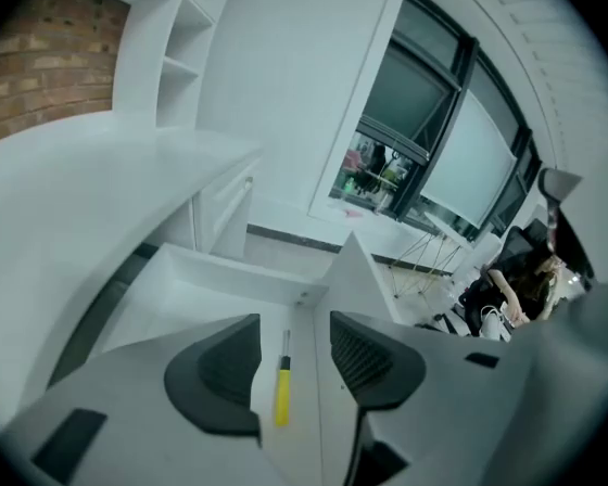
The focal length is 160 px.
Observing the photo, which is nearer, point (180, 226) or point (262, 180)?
point (180, 226)

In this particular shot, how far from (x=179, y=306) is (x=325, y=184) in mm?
1068

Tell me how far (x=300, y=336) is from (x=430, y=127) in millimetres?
1968

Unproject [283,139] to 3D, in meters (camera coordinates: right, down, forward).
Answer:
(-0.116, -0.631, 0.884)

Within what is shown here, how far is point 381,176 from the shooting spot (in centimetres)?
140.3

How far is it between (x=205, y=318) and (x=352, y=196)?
1469 millimetres

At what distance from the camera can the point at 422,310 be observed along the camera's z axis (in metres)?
1.27

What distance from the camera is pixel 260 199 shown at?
1114mm

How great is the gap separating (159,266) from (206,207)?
0.412 feet

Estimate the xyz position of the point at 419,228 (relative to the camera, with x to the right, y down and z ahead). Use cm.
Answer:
(136.5, -16.4, 171.8)

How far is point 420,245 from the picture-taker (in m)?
1.51

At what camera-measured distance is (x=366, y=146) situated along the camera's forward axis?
122.4 centimetres

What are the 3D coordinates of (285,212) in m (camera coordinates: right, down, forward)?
(-0.141, -0.231, 1.194)

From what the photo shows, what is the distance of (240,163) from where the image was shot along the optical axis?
367 mm

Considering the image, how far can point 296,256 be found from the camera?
4.174 ft

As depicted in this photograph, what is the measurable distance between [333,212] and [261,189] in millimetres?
562

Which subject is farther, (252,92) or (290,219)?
(290,219)

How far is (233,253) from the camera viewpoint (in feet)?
3.32

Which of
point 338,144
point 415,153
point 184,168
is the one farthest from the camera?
point 415,153

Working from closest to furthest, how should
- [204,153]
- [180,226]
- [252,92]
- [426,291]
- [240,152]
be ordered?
[180,226], [204,153], [240,152], [252,92], [426,291]

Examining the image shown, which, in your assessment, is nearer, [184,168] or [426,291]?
[184,168]

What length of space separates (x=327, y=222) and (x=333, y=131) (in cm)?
65.7

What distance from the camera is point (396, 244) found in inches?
57.68
